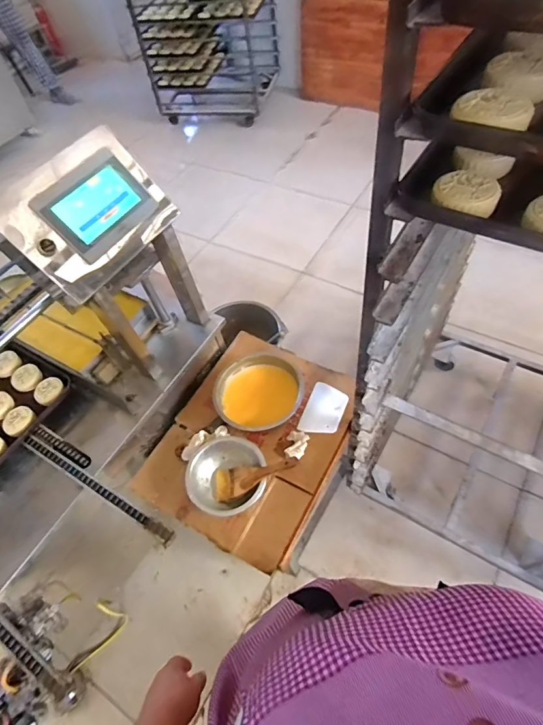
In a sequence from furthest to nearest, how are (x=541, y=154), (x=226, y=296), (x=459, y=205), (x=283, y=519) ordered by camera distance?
(x=226, y=296) > (x=283, y=519) > (x=459, y=205) > (x=541, y=154)

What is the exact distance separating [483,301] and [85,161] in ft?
5.534

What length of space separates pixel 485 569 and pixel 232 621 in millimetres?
838

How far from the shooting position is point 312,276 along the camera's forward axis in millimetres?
2045

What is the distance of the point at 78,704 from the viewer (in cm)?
124.9

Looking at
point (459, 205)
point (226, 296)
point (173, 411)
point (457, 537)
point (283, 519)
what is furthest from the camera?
point (226, 296)

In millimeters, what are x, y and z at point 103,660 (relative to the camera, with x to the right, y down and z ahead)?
(-524, 930, 1319)

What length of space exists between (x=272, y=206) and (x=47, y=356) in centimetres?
186.3

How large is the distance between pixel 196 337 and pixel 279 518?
0.537 meters

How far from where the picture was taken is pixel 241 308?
5.444 feet

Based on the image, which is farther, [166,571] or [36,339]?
[166,571]

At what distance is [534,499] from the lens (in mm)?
1453

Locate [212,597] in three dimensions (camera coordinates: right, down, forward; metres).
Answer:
(-0.194, 0.769, 1.385)

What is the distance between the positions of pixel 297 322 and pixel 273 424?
1076 mm

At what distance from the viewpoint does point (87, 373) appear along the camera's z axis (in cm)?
105.4

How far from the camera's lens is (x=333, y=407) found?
110.1 centimetres

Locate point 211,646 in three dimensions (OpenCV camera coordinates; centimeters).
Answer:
(-19.2, 90.1, 134.4)

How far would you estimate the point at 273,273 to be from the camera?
2375mm

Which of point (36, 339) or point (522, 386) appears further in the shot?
point (522, 386)

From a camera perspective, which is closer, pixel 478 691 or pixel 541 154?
pixel 478 691

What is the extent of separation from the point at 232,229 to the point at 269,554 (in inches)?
85.50

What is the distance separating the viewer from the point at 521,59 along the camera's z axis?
1.469 feet

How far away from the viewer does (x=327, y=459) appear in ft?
3.427
